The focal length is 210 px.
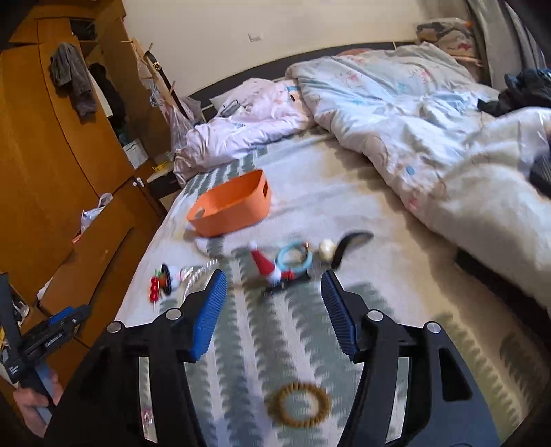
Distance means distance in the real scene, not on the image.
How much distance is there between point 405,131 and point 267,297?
421 mm

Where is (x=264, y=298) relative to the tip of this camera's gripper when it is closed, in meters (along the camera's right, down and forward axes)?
(-0.013, 0.075, 0.164)

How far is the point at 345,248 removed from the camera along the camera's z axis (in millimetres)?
286

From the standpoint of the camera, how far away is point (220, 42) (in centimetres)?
117.0

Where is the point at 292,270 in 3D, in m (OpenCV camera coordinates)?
(0.030, 0.073, 0.308)

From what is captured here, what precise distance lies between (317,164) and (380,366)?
1.904 ft

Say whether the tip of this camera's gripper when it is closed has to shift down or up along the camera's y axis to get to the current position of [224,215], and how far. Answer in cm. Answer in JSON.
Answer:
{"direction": "up", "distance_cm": 4.9}

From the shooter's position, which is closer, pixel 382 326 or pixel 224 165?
pixel 382 326

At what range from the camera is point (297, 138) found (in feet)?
2.653

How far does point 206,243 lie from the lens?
0.464 metres

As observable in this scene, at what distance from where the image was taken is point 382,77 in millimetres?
801

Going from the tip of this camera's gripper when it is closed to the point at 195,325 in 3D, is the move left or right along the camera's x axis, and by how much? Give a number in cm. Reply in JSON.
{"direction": "left", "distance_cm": 3.1}

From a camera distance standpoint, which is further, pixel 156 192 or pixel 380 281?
pixel 156 192

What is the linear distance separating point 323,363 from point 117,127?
200.8cm

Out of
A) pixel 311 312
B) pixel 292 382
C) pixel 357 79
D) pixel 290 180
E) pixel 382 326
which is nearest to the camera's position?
pixel 382 326

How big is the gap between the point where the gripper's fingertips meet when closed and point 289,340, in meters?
0.139

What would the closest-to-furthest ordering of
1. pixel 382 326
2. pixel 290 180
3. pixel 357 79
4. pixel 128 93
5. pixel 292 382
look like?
pixel 382 326 < pixel 292 382 < pixel 290 180 < pixel 357 79 < pixel 128 93

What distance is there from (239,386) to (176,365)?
0.693ft

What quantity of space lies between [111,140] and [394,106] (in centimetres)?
171.1

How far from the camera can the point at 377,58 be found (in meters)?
0.846

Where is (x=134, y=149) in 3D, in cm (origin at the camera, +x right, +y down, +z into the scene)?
(-119.0, -62.4, 149.6)

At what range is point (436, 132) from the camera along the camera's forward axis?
1.071ft

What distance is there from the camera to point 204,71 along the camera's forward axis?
1.306 meters

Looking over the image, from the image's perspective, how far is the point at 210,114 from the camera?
4.602 feet

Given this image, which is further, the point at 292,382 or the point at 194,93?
the point at 194,93

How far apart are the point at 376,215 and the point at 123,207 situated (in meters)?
1.277

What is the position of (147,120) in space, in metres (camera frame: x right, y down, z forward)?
(-1.050, -0.845, 1.425)
